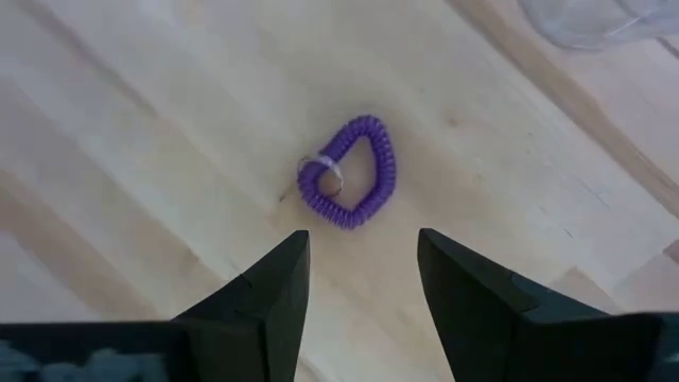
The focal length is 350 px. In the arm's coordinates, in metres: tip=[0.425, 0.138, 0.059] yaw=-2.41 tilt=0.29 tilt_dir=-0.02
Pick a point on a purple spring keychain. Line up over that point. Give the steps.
Purple spring keychain: at (349, 174)
Where the gripper would land: (387, 207)
Error right in the image ≈ -0.019 m
Error up in the image ≈ 0.015 m
Image right, in the arm's axes = (cos(yaw), sin(yaw)) = (cos(-2.41), sin(-2.41)) = (-0.744, -0.668)
Image up, in the arm's axes = (-sin(yaw), cos(yaw)) = (0.668, -0.744)
Move = error right · image right + error up · image up = -0.019 · (-0.744, -0.668) + 0.015 · (0.668, -0.744) = (0.024, 0.002) m
New position = tip + move = (0.425, 0.138) + (0.024, 0.002) = (0.449, 0.140) m
Length of the move = √(0.024² + 0.002²) = 0.024 m
Lined up before moving (within 0.02 m)? 0.024 ≥ 0.02, so no
